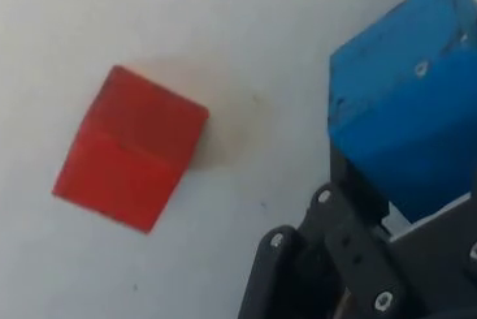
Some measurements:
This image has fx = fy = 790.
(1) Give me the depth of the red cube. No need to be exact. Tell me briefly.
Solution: Looks like 0.35 meters.
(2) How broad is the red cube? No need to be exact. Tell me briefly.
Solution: Approximately 0.05 meters.
